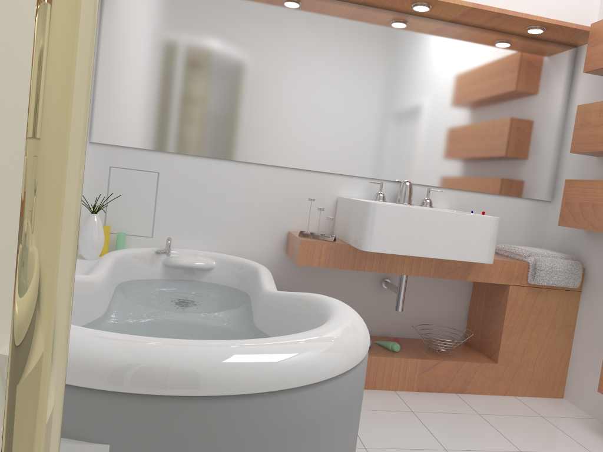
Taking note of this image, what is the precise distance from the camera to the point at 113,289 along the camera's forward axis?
211cm

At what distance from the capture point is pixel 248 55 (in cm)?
265

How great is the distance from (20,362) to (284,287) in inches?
105

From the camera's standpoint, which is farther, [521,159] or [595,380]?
[521,159]

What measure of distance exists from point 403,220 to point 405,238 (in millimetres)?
77

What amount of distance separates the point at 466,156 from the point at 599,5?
1.06 m

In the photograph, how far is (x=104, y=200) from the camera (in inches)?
102

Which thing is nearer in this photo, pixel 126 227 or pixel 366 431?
pixel 366 431

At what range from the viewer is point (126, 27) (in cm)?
253

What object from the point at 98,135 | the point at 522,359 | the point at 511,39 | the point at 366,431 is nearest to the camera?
the point at 366,431

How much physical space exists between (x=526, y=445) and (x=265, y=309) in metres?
1.28

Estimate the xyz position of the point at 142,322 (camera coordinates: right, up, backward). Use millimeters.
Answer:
(-541, -330, -1779)

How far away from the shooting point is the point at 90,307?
1.71m

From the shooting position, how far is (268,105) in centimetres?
269

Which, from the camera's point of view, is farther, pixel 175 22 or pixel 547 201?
pixel 547 201

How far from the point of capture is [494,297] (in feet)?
9.12

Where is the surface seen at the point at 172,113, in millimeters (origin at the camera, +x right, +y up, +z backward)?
(-642, 563, -2608)

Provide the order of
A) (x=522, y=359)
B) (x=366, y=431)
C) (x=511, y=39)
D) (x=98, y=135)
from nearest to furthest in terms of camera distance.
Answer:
1. (x=366, y=431)
2. (x=98, y=135)
3. (x=522, y=359)
4. (x=511, y=39)

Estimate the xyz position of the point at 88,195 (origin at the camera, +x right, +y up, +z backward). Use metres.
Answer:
(-1.05, 0.15, -2.58)

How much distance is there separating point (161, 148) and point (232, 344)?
6.01 ft

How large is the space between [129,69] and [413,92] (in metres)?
1.47

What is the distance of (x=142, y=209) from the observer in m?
2.64

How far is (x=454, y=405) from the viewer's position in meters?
2.52
